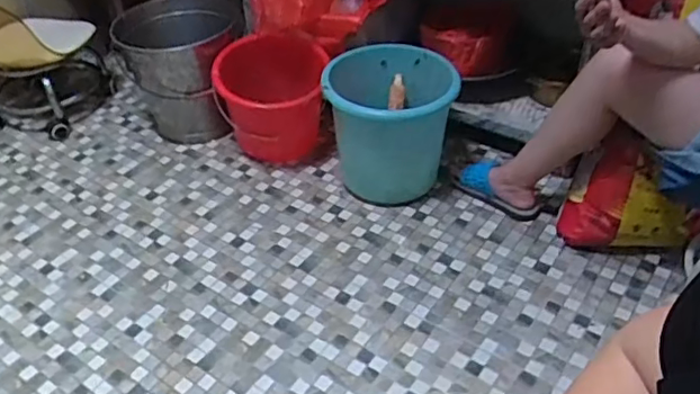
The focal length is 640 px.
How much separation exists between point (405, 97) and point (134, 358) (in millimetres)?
832

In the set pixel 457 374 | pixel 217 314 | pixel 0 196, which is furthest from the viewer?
pixel 0 196

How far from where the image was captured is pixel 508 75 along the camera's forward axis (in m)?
1.56

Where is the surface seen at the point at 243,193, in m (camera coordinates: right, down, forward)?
(-0.259, -0.010, 1.552)

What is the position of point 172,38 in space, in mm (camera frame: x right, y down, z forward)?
(-480, -428, 1723)

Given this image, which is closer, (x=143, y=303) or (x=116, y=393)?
(x=116, y=393)

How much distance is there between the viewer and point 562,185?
1514 millimetres

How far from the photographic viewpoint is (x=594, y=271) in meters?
1.31

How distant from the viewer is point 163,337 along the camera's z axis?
4.090 ft

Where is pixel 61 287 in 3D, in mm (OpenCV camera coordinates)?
(-618, 194, 1362)

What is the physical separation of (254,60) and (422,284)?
0.69m

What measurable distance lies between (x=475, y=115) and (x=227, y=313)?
0.76 meters

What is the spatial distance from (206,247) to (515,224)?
2.278 ft

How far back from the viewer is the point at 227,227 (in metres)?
1.48

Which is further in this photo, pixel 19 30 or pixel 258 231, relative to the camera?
pixel 19 30

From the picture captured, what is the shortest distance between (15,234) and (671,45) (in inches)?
55.68

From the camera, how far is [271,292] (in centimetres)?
132.0

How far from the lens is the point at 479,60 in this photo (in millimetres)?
1557

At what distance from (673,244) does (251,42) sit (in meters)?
1.03

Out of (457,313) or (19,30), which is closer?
(457,313)

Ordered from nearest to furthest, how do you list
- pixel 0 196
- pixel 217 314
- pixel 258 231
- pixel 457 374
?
pixel 457 374, pixel 217 314, pixel 258 231, pixel 0 196

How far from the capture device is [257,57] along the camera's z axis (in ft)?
5.09

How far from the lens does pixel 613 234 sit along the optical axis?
1.29 metres
